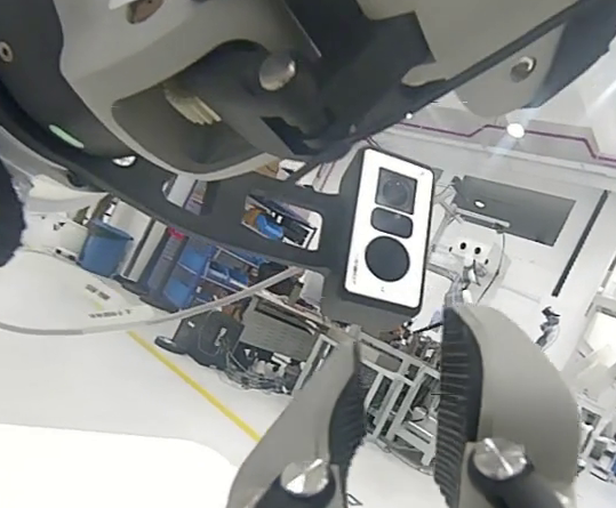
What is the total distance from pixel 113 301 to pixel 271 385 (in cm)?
161.8

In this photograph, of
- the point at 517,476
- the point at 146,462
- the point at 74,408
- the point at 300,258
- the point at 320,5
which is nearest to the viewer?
the point at 517,476

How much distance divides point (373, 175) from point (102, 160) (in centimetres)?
9.2

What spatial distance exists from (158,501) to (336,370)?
56.8cm

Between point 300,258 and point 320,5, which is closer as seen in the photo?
point 320,5

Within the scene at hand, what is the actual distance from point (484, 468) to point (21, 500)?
1.827ft

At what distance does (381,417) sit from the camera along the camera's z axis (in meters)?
4.143

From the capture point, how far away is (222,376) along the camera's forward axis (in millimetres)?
4027

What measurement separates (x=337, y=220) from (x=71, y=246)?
6.239 meters

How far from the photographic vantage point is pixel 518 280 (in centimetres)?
602.0

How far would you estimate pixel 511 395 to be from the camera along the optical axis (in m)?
0.090

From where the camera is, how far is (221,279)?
16.835ft

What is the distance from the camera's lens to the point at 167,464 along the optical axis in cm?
68.8

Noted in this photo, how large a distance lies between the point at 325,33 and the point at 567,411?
0.284 ft

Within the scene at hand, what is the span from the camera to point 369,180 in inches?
8.10

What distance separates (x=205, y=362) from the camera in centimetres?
414.1

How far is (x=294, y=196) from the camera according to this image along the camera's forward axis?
218mm

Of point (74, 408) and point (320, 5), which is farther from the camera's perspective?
point (74, 408)

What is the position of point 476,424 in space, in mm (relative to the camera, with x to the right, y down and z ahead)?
(32, 33, 89)

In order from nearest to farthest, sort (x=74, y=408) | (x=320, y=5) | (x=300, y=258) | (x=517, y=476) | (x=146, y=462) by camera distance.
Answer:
(x=517, y=476)
(x=320, y=5)
(x=300, y=258)
(x=146, y=462)
(x=74, y=408)

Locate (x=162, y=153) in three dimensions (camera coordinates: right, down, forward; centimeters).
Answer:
(-3.4, -2.2, 14.0)

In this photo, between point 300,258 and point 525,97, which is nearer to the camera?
point 525,97

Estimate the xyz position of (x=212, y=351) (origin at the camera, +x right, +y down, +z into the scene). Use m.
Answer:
(-0.723, 0.814, 4.173)
